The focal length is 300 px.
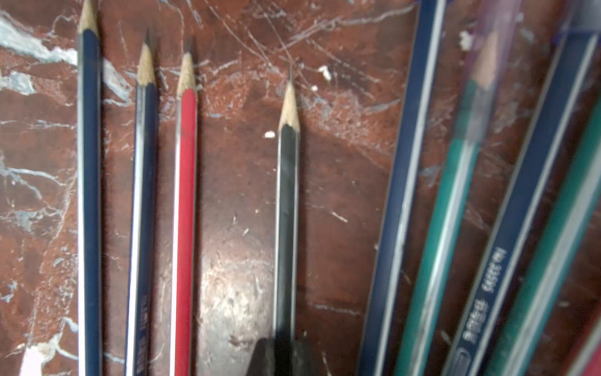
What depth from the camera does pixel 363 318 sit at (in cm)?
9.5

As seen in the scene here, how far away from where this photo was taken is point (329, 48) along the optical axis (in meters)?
0.096

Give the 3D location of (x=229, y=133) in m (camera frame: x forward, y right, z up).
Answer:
(0.101, -0.025, 0.018)

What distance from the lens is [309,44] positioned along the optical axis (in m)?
0.097

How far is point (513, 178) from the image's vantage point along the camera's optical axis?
84 millimetres

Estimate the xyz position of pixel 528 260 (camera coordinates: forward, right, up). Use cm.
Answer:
(8.8, 6.3, -1.8)

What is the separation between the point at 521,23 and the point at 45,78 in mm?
166

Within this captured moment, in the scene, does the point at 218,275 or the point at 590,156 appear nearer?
the point at 590,156

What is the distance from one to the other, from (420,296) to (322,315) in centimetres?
3.0

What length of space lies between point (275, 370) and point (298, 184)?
0.178 feet

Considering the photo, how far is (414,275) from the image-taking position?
0.304 feet

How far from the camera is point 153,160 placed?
0.103 meters

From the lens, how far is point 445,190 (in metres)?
0.086

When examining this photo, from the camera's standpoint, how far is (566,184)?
0.272 feet

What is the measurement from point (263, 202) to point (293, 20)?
5.7cm

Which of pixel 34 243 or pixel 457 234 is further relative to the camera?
pixel 34 243

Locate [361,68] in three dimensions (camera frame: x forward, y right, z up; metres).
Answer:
(0.095, 0.019, 0.035)

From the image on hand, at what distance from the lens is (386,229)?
0.089 meters

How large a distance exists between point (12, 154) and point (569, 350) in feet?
0.658

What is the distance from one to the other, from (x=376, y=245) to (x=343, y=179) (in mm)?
22
